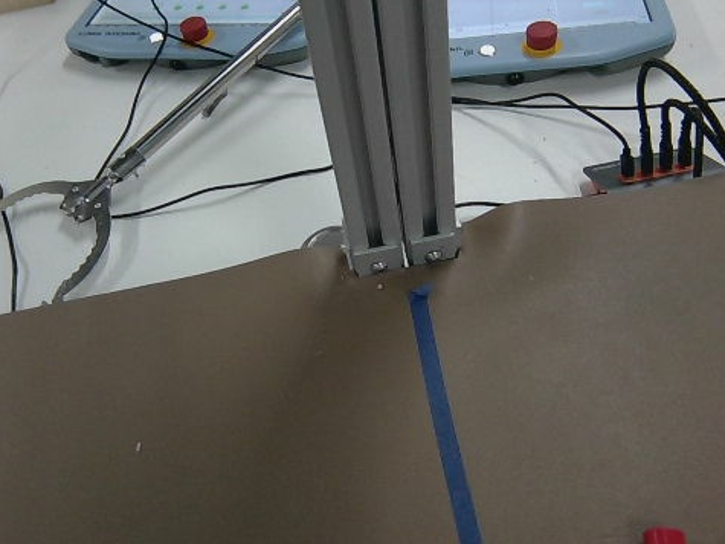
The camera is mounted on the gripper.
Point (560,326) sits fifteen inches from the camera.
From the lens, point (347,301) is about seventeen inches away.
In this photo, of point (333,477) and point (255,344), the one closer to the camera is point (333,477).
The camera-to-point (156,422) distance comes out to fifteen inches.
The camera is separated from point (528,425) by fourteen inches.
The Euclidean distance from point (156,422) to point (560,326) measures nine inches.
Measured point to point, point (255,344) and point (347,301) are two inches apart.
